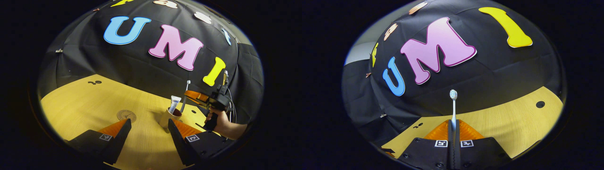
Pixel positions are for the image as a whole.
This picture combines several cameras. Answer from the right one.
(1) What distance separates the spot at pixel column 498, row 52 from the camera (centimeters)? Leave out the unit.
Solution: 23.5
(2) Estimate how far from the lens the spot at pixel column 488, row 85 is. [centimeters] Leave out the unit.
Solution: 31.4
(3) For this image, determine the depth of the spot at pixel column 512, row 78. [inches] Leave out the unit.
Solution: 10.4
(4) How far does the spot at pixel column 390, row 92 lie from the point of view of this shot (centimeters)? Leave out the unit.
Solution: 55.5
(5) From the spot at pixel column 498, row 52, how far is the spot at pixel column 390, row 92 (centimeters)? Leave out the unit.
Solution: 88.1
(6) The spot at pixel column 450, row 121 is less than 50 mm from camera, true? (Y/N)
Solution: N
